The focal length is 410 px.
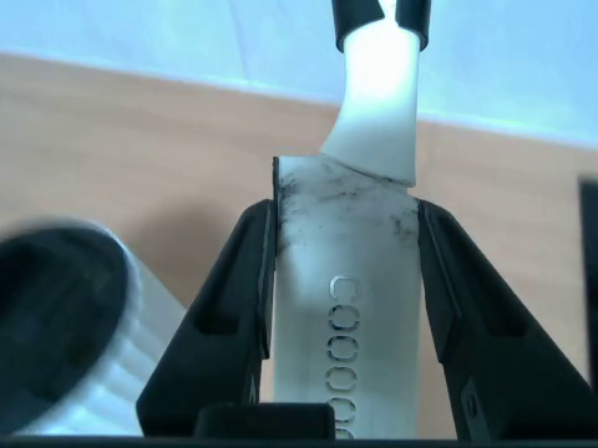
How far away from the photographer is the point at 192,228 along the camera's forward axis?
544 mm

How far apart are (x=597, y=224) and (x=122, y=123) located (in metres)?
0.714

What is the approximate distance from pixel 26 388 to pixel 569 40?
0.566 metres

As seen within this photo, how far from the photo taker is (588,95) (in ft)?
1.519

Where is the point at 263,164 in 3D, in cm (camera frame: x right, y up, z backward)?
(-5.2, 8.7, -60.5)

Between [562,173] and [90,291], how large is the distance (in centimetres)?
55.8

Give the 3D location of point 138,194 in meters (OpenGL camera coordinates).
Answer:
(-0.230, 0.042, -0.597)

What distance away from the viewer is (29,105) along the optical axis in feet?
2.568

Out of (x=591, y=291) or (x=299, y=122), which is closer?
(x=591, y=291)

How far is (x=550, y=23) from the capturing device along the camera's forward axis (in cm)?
42.2

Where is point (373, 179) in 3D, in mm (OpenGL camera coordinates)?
(24, 14, -129)

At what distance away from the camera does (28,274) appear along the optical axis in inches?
10.84

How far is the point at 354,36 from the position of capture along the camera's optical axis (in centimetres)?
13.5

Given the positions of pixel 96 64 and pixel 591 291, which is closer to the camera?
pixel 591 291

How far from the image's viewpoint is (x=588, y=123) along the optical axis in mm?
488

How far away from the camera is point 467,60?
1.596 feet

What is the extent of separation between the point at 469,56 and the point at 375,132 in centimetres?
43.2

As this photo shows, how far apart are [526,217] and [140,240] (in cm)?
49.3

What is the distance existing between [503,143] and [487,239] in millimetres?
159

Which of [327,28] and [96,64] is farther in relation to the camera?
[96,64]

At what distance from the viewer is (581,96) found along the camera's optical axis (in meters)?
0.467
